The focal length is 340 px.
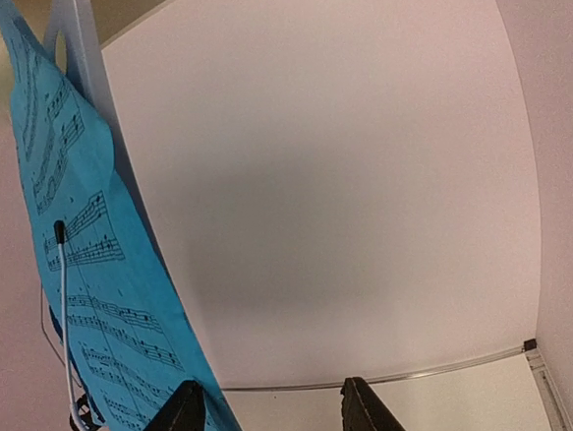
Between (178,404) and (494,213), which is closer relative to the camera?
(178,404)

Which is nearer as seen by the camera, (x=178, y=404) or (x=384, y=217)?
(x=178, y=404)

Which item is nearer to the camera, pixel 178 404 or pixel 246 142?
pixel 178 404

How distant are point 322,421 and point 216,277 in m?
0.408

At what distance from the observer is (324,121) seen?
566mm

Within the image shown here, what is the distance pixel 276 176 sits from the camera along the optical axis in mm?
622

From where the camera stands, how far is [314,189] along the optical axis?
614mm

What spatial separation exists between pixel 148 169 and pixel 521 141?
0.733 m

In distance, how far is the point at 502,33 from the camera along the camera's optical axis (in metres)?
0.432

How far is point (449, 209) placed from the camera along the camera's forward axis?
56.6 cm

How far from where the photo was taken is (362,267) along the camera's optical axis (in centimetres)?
64.6

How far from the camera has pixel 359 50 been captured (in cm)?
50.9

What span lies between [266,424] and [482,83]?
835mm

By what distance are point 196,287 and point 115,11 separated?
682 mm

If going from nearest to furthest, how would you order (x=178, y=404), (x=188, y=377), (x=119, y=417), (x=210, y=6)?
1. (x=178, y=404)
2. (x=188, y=377)
3. (x=119, y=417)
4. (x=210, y=6)

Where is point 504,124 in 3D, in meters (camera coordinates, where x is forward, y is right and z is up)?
(0.488, 0.378, 0.158)

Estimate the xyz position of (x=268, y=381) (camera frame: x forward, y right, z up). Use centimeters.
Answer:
(82.2, -4.5, -43.8)

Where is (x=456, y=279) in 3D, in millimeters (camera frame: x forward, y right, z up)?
(610, 341, -126)

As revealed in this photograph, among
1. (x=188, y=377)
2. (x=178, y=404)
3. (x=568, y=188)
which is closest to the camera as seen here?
(x=178, y=404)

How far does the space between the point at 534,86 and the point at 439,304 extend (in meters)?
0.456

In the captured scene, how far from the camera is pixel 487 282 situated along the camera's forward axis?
59.6 cm

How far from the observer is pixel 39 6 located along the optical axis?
0.634 metres

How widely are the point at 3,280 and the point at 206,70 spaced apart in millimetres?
703
